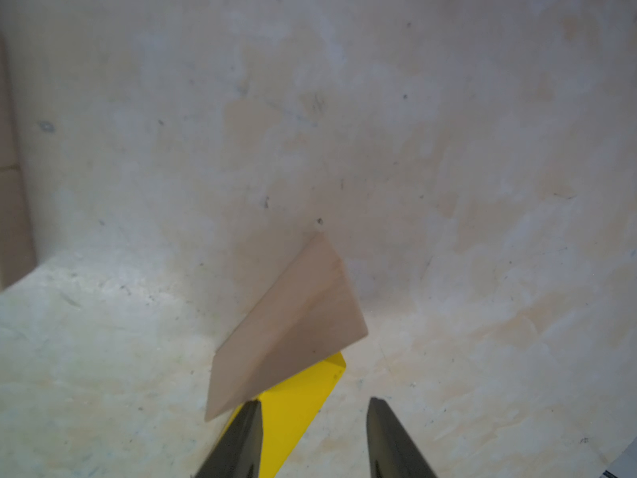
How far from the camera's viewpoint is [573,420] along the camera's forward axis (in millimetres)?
221

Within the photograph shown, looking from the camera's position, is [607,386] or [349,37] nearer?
[349,37]

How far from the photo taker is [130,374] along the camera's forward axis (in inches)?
4.01

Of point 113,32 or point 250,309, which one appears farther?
point 250,309

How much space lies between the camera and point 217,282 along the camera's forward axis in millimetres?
98

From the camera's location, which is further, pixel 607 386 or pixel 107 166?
pixel 607 386

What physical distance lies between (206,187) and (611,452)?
450 millimetres

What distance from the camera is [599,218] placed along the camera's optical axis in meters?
0.139

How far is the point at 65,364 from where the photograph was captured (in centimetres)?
9.4

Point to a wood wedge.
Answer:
[292, 327]

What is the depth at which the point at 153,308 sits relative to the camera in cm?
9.5

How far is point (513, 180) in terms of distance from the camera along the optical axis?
0.383 ft

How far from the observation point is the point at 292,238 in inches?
3.92

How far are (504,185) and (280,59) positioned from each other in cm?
10.2

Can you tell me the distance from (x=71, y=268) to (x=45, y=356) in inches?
1.36

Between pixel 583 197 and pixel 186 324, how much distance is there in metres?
0.187

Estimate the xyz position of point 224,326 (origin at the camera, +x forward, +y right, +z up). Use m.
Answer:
(0.105, -0.037, -0.033)

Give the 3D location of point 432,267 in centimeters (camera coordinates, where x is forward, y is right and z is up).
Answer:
(12.2, 5.2, -1.2)
